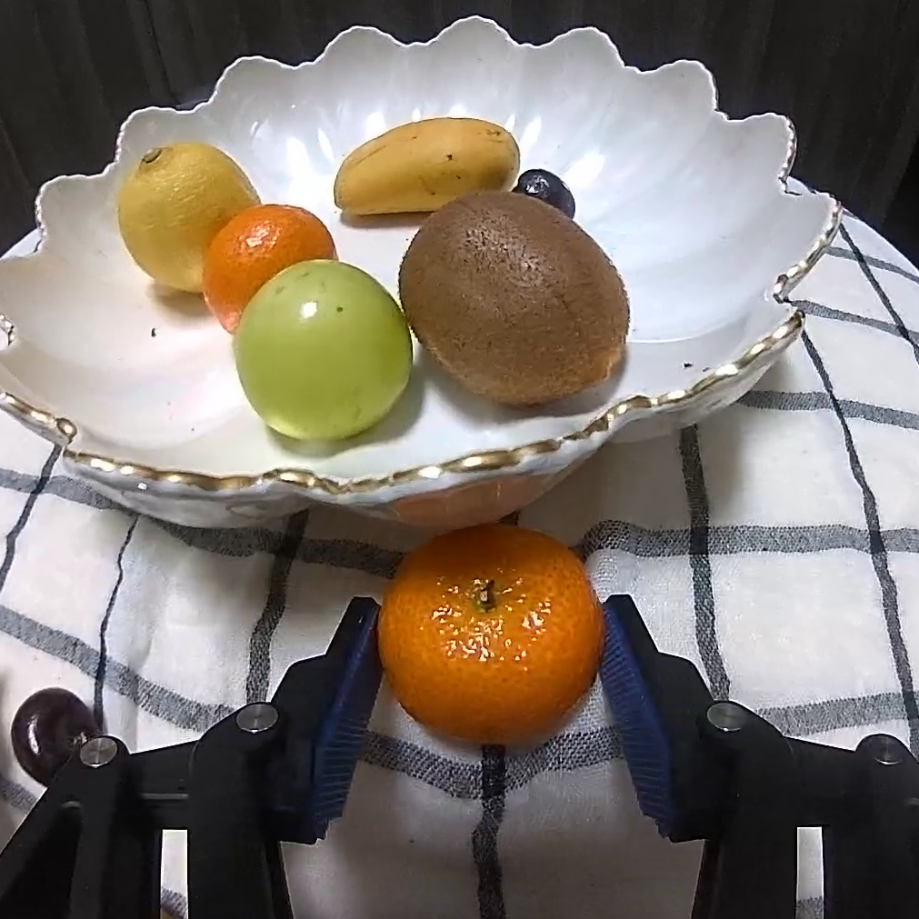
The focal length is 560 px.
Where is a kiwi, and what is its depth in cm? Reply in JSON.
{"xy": [512, 297], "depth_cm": 12.9}
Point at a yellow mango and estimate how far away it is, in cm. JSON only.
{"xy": [427, 165], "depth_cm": 19.4}
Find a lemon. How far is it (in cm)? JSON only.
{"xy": [182, 224], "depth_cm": 15.8}
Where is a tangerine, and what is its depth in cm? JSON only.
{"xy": [489, 634], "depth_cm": 9.9}
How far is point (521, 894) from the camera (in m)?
0.096
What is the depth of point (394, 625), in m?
0.106
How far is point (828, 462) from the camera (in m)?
0.159
